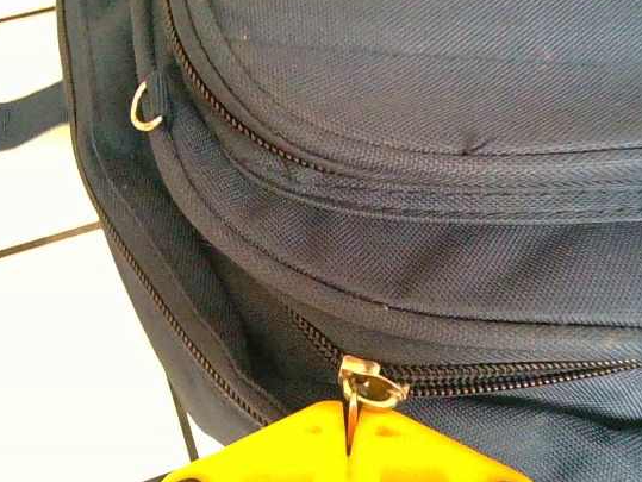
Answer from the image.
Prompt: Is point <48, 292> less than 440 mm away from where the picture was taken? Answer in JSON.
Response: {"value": true}

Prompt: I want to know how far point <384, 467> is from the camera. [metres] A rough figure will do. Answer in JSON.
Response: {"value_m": 0.07}

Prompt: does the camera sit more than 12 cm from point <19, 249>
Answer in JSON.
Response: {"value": true}

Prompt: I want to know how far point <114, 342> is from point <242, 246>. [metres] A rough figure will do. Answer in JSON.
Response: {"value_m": 0.09}

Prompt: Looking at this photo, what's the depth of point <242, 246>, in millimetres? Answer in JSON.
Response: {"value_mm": 118}

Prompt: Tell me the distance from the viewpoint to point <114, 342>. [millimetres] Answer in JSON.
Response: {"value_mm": 180}

